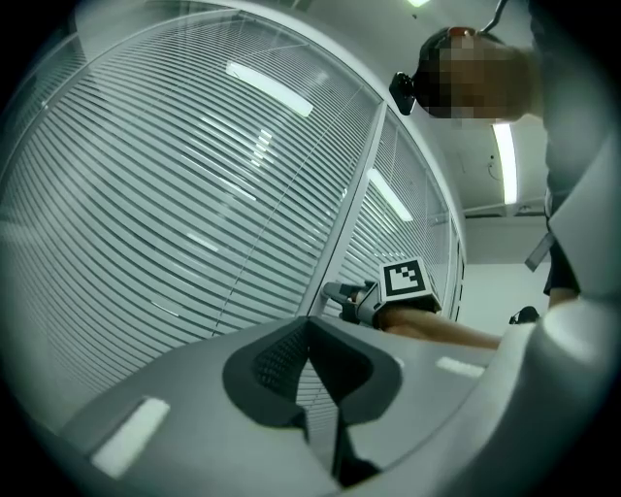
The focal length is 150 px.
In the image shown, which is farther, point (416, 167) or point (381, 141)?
point (416, 167)

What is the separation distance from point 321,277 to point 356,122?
2.077 feet

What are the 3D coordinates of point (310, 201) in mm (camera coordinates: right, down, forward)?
(-1, -111, 351)

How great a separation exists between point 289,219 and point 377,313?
0.25 m

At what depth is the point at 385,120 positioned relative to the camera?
25.77 inches

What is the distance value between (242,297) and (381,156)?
733 mm

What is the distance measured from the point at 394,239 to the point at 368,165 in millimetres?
295

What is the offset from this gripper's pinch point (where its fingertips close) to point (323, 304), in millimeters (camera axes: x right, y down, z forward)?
(21, 75, 201)

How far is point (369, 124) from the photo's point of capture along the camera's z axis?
0.54 meters

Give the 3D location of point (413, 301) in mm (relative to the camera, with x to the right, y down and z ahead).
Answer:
(130, 69, 155)

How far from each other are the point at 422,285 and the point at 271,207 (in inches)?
11.77

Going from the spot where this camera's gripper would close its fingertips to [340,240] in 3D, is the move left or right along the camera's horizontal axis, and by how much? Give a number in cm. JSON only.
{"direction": "right", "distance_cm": 6.4}

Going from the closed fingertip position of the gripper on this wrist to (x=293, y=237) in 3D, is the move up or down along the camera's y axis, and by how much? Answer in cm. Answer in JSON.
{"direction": "up", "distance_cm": 7.4}

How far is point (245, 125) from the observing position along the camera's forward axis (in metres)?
0.27

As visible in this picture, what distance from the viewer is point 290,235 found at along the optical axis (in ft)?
1.05

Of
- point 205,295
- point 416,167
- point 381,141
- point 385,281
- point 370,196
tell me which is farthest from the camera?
point 416,167

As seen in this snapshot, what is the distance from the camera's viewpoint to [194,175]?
222mm

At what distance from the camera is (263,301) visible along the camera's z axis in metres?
0.28

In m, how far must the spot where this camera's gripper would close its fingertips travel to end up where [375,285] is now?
0.12

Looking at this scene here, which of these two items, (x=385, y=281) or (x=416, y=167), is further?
(x=416, y=167)

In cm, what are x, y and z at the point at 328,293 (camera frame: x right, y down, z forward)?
(3.5, 9.2, 27.6)

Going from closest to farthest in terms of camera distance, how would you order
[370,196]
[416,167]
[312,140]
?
[312,140] → [370,196] → [416,167]

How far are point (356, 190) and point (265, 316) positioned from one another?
40.1 cm

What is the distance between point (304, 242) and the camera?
0.34 metres

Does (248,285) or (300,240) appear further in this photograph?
(300,240)

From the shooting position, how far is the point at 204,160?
23.0 centimetres

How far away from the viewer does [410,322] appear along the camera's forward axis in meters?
0.14
